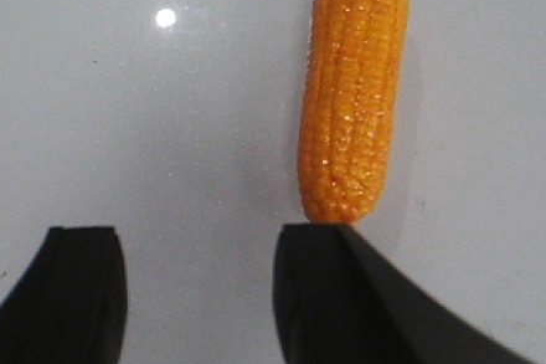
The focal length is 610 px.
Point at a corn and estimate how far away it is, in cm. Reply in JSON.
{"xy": [360, 8], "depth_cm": 27.5}
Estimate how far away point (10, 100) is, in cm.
33.4
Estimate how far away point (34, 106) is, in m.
0.331
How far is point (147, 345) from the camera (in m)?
0.276
